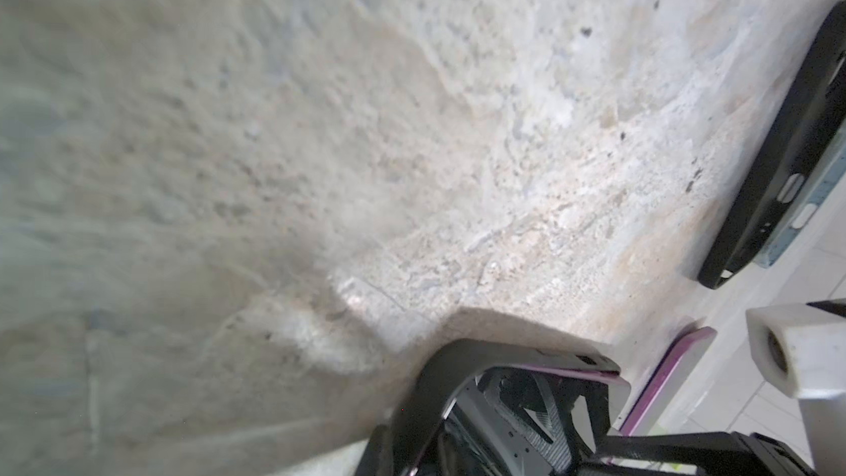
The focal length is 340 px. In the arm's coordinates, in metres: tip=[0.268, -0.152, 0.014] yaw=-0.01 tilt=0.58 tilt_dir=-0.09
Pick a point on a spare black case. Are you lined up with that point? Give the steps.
Spare black case: at (803, 136)
Where the gripper would land: (396, 436)
Offset right in the picture: about 0.261 m
Offset up in the picture: about 0.051 m
Picture right, in the arm's axes = (cos(yaw), sin(yaw)) = (cos(-0.01), sin(-0.01)) = (1.000, -0.010)
Picture up, in the arm's axes = (-sin(yaw), cos(yaw)) = (0.010, 1.000)
Move = offset right * picture right + offset up * picture up = 0.261 * (1.000, -0.010) + 0.051 * (0.010, 1.000) = (0.262, 0.048) m
Goal = tip + move = (0.268, -0.152) + (0.262, 0.048) = (0.530, -0.104) m
Length of the move = sqrt(0.262^2 + 0.048^2) = 0.266 m
Lined up (within 0.02 m)? 0.266 >= 0.02, so no
